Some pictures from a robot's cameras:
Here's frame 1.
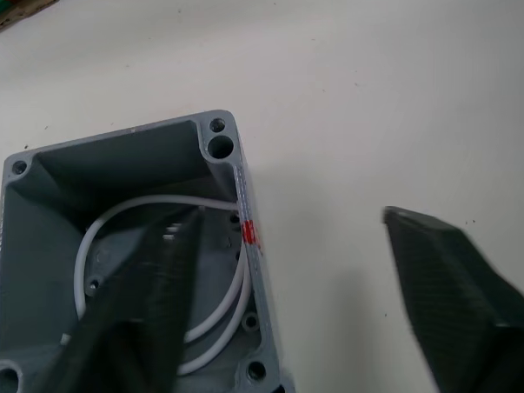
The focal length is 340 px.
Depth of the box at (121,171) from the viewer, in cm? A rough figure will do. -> approx. 12 cm
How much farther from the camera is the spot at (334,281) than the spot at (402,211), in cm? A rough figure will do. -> approx. 2 cm
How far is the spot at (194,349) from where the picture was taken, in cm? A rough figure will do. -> approx. 12 cm
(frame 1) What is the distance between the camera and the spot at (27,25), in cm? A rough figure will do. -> approx. 18 cm
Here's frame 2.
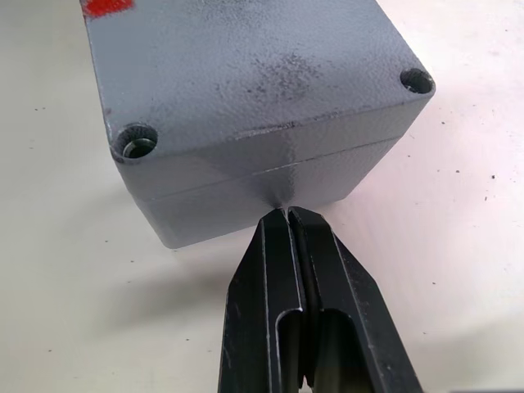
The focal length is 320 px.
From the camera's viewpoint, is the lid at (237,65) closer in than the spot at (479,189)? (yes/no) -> yes
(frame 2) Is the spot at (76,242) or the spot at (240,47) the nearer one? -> the spot at (240,47)
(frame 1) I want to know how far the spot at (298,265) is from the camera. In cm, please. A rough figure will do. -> approx. 12 cm
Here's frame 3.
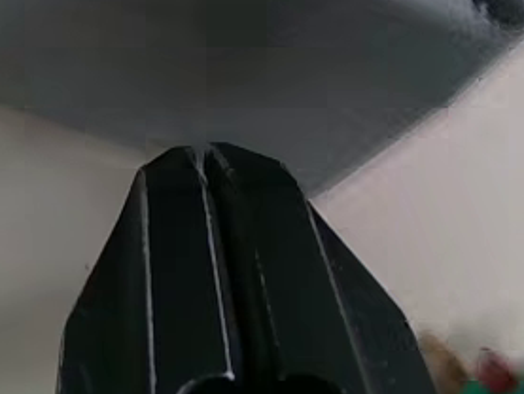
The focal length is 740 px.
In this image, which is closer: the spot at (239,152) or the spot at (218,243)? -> the spot at (218,243)
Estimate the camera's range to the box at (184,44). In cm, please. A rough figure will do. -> approx. 10 cm
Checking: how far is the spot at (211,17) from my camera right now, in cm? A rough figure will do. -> approx. 9 cm
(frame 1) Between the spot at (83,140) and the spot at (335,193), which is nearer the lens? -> the spot at (83,140)
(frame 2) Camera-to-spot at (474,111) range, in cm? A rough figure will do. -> approx. 14 cm
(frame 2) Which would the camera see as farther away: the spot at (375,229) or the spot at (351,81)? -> the spot at (375,229)
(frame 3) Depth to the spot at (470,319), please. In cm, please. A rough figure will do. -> approx. 15 cm
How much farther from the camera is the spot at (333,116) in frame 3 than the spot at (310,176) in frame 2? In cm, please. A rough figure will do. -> 2 cm
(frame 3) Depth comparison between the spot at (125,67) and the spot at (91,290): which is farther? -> the spot at (125,67)
